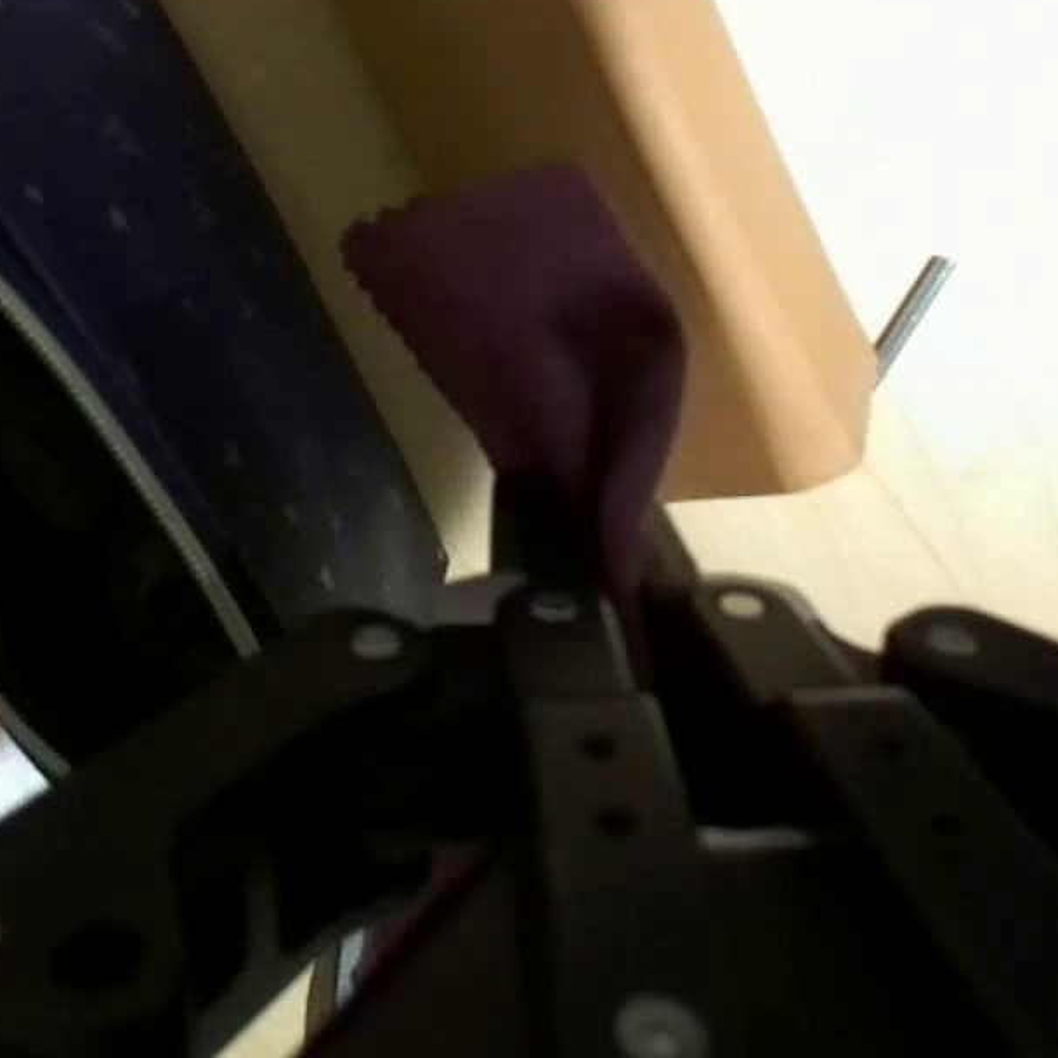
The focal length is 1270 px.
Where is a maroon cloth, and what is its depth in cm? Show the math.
Pixel: (498, 271)
Edge pixels: (474, 431), (662, 294)
Size in the image = √((662 − 474)² + (431 − 294)²) = 233 px
Physical size ≈ 2.8 cm
Depth = focal length × physical size / size in the image = 1270 × 2.8 / 233 = 15.3 cm
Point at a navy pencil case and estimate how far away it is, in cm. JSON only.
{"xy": [160, 418], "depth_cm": 19.0}
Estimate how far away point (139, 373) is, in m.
0.189
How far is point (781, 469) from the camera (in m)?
0.241
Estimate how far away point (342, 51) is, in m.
0.285
